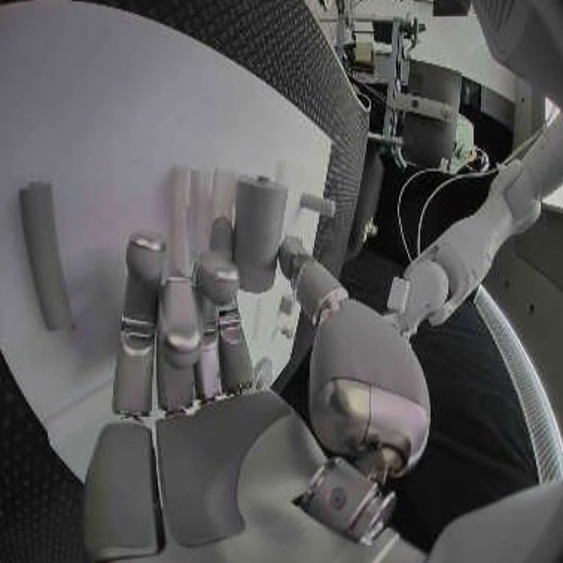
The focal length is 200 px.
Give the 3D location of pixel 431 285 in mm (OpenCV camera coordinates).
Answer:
(276, 7, 314)

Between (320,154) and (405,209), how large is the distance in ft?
6.366

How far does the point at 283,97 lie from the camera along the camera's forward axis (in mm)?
161

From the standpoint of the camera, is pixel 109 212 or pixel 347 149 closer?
pixel 109 212

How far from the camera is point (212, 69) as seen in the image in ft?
0.302

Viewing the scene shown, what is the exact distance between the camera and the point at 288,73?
0.158 m

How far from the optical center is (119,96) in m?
0.056

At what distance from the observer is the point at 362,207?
1304mm

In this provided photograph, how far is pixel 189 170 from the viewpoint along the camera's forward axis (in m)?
0.105

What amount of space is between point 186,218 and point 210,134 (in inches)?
1.84

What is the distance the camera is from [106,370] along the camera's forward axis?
87 mm

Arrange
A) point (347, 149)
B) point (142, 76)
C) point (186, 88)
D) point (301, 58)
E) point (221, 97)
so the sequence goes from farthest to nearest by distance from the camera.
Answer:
point (347, 149) → point (301, 58) → point (221, 97) → point (186, 88) → point (142, 76)

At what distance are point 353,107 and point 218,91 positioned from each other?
0.394m

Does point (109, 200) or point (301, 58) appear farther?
point (301, 58)

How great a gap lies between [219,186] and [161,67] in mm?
74

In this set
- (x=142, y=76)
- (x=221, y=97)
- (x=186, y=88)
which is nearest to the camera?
(x=142, y=76)

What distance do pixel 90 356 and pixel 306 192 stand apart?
10.20 inches

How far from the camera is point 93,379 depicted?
0.258 ft

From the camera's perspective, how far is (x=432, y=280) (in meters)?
0.312

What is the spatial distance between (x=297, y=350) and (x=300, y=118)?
0.407 meters

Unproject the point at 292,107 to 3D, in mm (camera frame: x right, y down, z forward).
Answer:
(15, -143, 177)

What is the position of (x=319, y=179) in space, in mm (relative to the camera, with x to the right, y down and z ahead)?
(60, -124, 289)

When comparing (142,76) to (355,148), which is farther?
(355,148)
